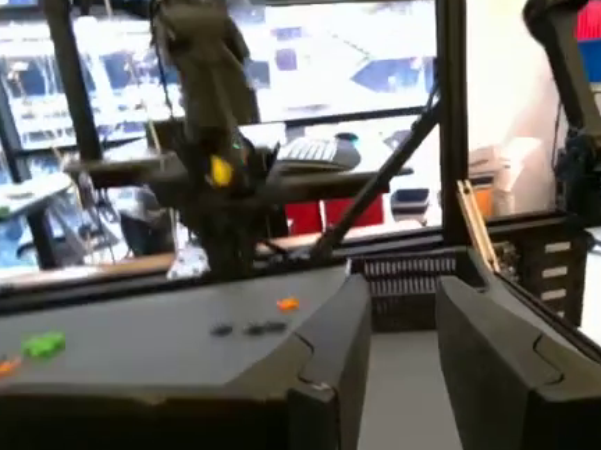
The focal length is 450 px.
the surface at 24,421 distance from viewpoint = 4cm
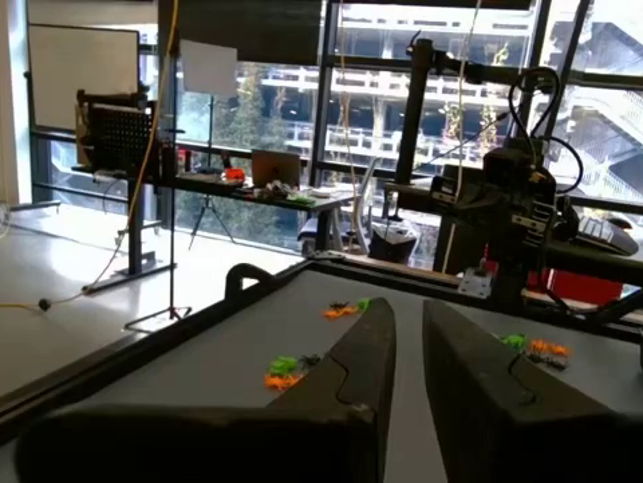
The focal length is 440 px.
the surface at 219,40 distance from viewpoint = 329cm
